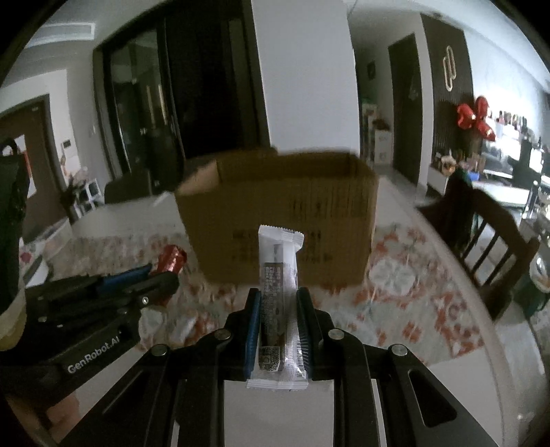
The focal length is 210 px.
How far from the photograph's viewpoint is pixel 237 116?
135.4cm

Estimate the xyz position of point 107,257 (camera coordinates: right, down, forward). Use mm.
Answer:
(-436, 51, 410)

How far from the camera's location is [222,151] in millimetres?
1516

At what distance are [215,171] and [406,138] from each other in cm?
309.3

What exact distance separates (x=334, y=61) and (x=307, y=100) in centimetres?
34.0

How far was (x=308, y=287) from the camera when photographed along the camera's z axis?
0.927ft

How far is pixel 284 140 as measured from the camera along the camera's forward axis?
1.282m

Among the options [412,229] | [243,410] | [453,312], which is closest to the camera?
[243,410]

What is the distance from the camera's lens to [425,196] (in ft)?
6.700

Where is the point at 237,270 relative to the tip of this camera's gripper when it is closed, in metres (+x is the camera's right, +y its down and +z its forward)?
(-0.057, 0.009, 0.152)

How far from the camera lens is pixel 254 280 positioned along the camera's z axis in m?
0.289

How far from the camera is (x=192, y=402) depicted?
0.043 metres

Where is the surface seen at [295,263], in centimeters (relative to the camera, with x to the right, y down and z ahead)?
(1.1, 1.7, 13.7)

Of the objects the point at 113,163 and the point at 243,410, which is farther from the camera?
the point at 113,163

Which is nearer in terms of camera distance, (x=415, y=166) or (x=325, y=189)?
(x=325, y=189)

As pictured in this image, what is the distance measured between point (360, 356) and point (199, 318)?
243 mm

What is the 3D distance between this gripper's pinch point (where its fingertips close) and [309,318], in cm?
4.0

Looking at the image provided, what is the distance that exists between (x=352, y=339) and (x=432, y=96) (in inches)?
103.56

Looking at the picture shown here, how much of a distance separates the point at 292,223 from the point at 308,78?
1.271 meters

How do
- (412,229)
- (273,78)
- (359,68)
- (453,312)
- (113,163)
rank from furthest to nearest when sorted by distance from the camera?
(359,68) → (113,163) → (273,78) → (412,229) → (453,312)

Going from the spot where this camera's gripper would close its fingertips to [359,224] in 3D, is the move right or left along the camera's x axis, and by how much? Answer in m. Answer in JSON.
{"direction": "right", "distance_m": 0.085}

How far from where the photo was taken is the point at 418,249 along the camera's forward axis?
12.29 inches

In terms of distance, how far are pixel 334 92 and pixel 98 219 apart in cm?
145.9

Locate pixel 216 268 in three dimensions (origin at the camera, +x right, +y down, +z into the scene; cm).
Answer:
(-8.7, 4.3, 28.5)

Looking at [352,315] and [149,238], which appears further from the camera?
[149,238]

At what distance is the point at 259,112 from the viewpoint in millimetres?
1187

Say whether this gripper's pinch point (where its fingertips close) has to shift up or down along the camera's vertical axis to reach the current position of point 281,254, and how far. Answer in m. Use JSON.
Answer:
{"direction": "up", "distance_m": 0.025}
